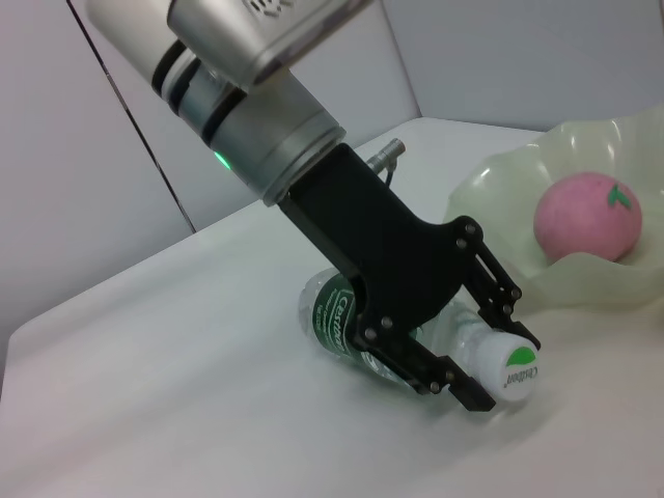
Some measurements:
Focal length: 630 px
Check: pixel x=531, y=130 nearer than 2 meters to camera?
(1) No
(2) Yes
(2) Yes
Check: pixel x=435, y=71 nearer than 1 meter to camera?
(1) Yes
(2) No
(1) Yes
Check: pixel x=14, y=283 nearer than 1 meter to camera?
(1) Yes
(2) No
(1) Yes
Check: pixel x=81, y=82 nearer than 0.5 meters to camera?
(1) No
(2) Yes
(1) No
